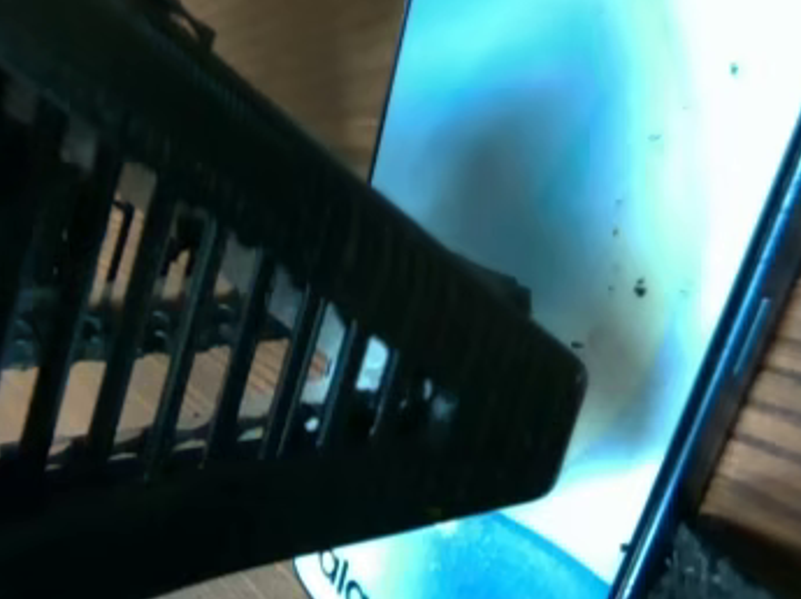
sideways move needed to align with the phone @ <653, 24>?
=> Estimate: 3.7 centimeters to the right.
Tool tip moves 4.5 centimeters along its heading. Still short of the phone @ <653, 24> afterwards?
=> no
